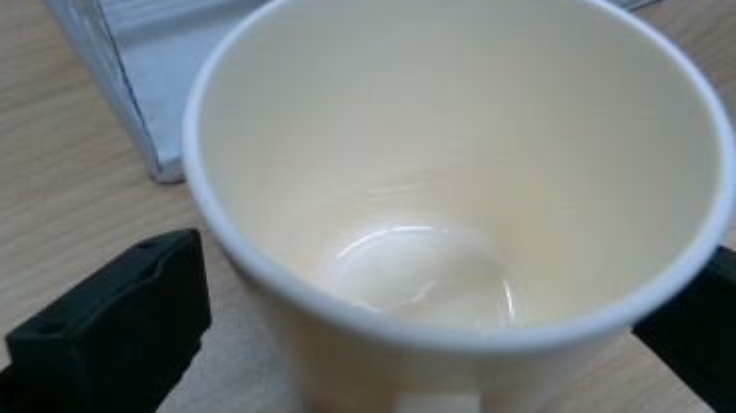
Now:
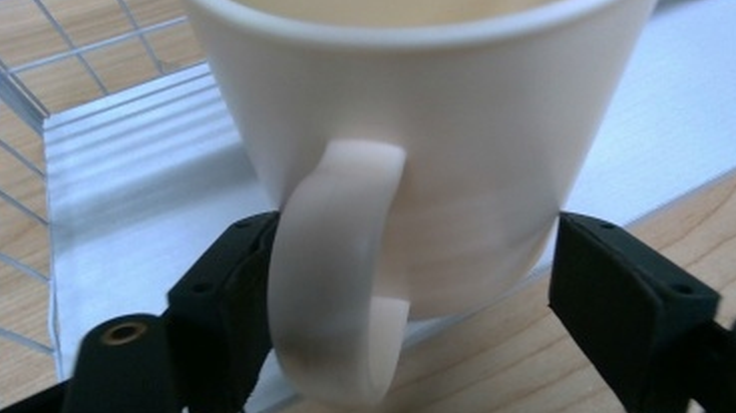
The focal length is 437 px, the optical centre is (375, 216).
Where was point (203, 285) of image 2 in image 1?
on the gripper
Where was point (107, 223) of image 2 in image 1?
[157, 37]
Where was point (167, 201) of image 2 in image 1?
[201, 25]
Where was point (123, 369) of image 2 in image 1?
on the gripper
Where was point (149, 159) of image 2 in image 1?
[184, 4]
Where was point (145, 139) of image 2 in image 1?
out of view
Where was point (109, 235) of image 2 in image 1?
[160, 43]
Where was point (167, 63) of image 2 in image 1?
out of view
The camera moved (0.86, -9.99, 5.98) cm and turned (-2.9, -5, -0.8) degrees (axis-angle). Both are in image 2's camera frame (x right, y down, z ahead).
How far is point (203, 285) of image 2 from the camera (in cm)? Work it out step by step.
In image 1: it moves with the camera, so can't triangulate
Depth: about 6.7 cm
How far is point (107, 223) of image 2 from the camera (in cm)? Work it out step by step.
In image 1: (157, 37)
Lens distortion: small
Without the rotation = (157, 37) rotated by (2.9, 5, 0.8) degrees = (201, 15)
Parallax in y = 15 - 223 = -208 px
Pixels from centre = 15 - 216 = -201 px
Depth = (focal length * move down - pixels from centre * move ahead) / parallax = (437 * (-9.99) - (-201) * 5.98) / (-208) = (-4365.63 - (-1201.98)) / (-208) = -3163.65 / (-208) = 15.2 cm
